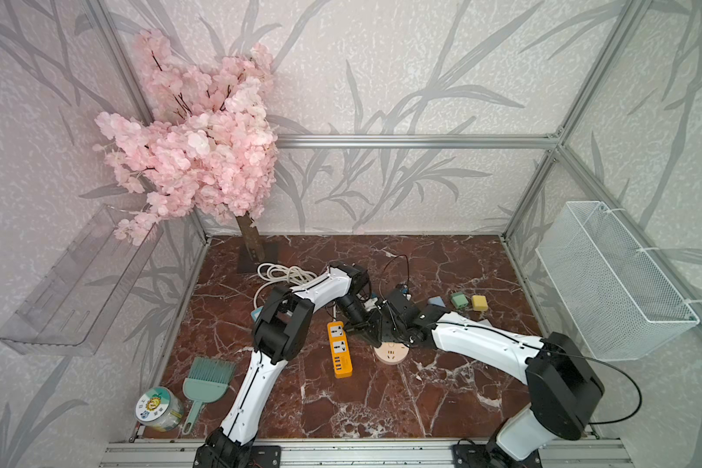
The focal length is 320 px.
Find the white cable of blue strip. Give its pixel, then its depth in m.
(273, 273), 1.098 m
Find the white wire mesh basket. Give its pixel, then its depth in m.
(621, 300), 0.631 m
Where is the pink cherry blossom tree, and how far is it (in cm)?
(207, 147), 59.0 cm
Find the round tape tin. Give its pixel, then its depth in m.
(160, 408), 0.752 m
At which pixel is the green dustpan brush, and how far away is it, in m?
(208, 380), 0.875 m
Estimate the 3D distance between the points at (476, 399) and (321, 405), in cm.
41.0
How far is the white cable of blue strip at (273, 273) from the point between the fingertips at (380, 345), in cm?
44.2
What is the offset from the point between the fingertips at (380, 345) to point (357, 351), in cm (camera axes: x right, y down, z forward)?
-6.3, 2.3, 3.1
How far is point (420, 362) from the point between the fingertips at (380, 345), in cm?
12.8
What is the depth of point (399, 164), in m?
1.05
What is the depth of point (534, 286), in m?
1.12
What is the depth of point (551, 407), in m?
0.45
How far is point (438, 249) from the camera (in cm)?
119.3
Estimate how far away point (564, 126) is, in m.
0.93
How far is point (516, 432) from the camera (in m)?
0.59
